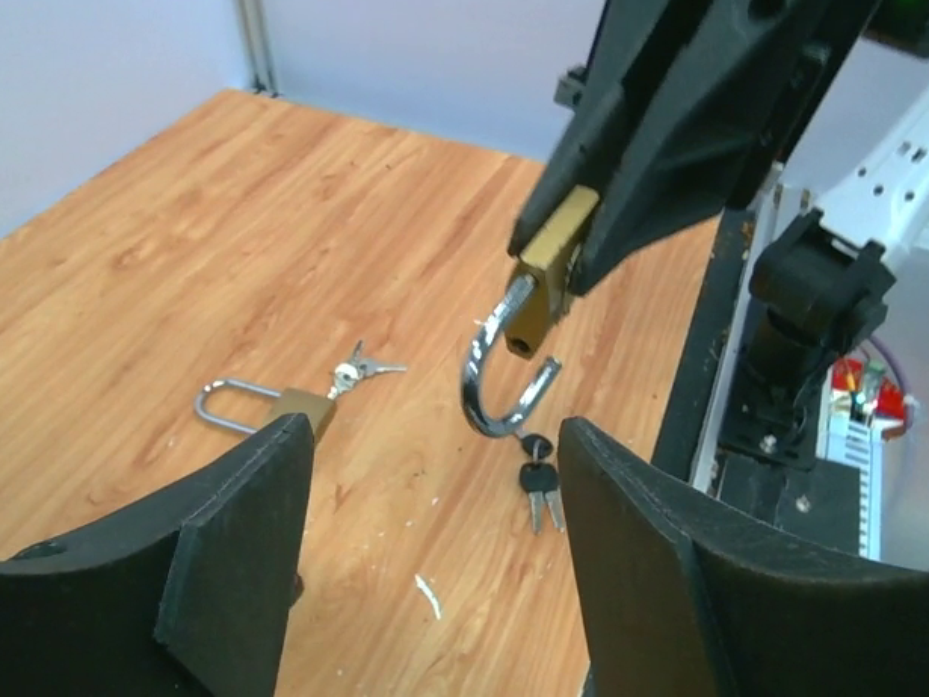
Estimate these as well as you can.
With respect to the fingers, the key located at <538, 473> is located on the right.
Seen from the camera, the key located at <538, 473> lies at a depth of forty-nine centimetres.
